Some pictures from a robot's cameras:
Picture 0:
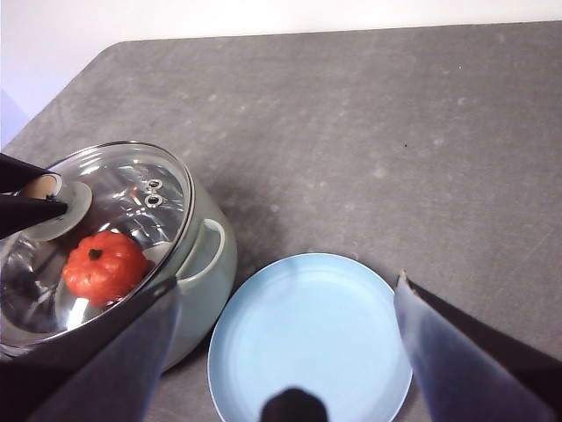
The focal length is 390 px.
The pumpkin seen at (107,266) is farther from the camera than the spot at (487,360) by 319 mm.
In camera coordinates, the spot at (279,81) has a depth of 701 mm.
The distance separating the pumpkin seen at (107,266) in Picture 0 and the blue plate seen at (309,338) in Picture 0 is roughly 217 mm.
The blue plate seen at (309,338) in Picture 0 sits 403 mm from the camera.
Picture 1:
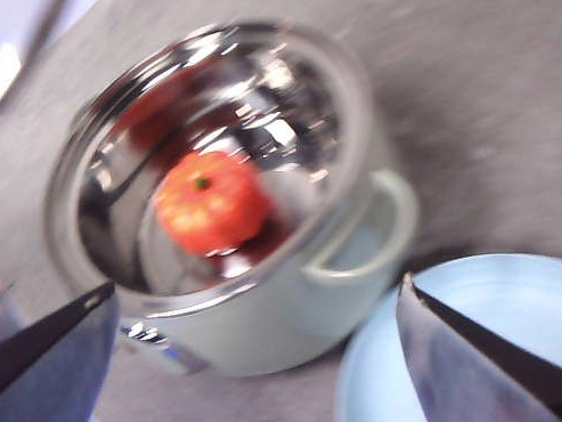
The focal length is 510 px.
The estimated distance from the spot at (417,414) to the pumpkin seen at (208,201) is 191 mm.
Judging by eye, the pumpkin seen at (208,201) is 349 mm from the camera.
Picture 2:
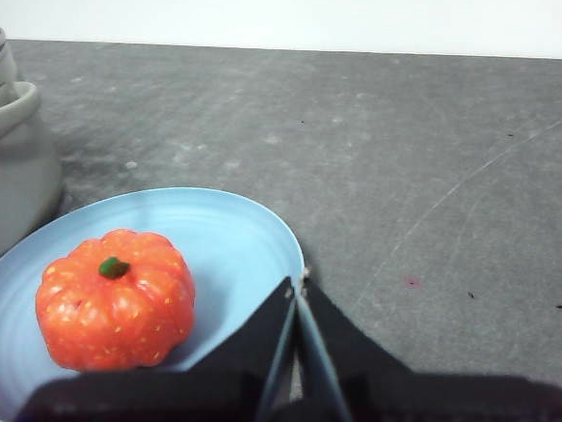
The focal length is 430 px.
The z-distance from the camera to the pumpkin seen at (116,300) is 215 mm.
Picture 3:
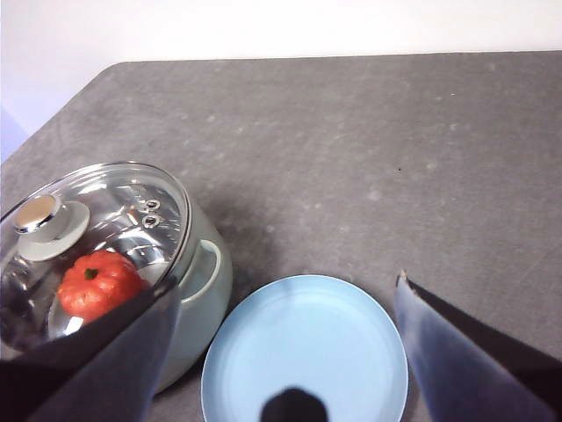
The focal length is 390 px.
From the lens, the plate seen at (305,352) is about 407 mm away.
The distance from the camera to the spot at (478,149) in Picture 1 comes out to 411 mm.
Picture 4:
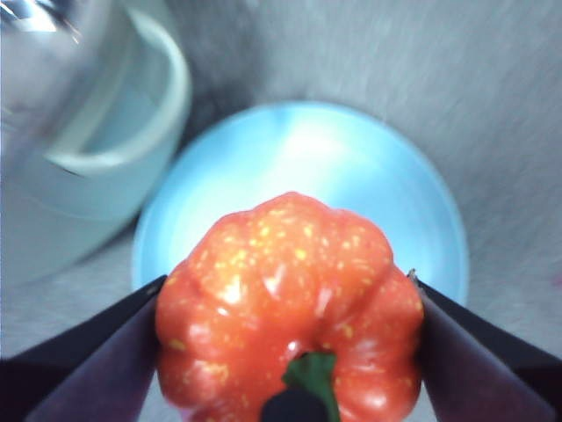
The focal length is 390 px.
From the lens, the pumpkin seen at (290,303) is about 91 mm away.
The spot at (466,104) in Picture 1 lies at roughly 437 mm from the camera.
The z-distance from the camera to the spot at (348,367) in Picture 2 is 79 mm.
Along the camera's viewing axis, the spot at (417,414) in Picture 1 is 332 mm out.
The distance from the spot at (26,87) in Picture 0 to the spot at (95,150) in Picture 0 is 1043 mm.
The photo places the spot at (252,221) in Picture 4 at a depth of 102 mm.
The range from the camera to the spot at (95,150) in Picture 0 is 462 mm.
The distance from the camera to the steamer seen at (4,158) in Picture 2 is 274 mm.
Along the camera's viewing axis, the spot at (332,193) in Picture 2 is 377 mm out.
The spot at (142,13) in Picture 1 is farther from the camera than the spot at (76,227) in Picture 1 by 379 mm.
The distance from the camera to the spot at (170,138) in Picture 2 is 482 mm.
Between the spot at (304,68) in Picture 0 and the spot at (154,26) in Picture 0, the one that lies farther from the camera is the spot at (154,26) in Picture 0.
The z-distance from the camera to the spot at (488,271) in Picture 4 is 267 mm.
